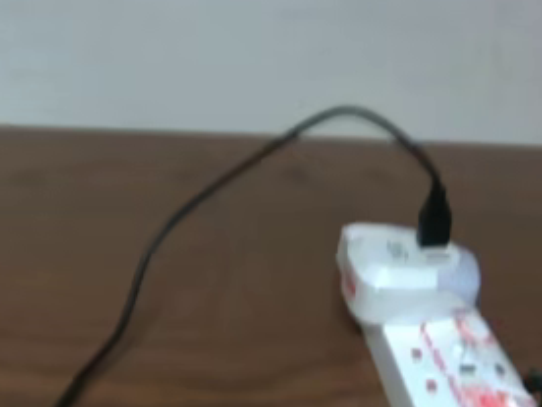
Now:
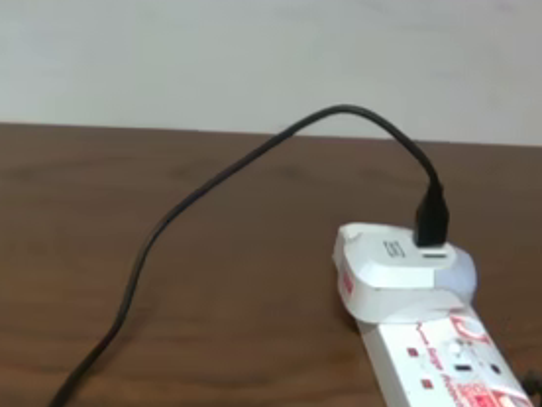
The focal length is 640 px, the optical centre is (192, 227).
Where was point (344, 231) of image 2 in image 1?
[347, 232]
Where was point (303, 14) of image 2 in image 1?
[305, 16]
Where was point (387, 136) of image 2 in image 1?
[390, 137]
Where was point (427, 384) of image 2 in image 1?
[431, 385]
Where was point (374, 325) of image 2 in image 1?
[377, 326]
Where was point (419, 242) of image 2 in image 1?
[422, 243]
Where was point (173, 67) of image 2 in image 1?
[176, 70]
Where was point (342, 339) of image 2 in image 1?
[346, 341]
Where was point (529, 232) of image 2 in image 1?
[532, 233]
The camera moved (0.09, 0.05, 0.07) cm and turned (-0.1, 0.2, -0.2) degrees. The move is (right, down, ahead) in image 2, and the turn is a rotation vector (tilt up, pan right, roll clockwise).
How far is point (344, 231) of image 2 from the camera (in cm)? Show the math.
Match in image 1: (347, 232)
Lens distortion: small
Corrected for the turn = (347, 232) rotated by (0.1, -0.2, 0.2) degrees = (345, 231)
Disparity in x = 345 - 344 = 1 px, too small to triangulate
Depth: about 41.8 cm
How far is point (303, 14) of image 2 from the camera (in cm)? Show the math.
Match in image 1: (305, 16)
Lens distortion: small
Corrected for the turn = (305, 16) rotated by (0.1, -0.2, 0.2) degrees = (303, 15)
Disparity in y = 15 - 14 = 1 px, too small to triangulate
Depth: about 56.7 cm
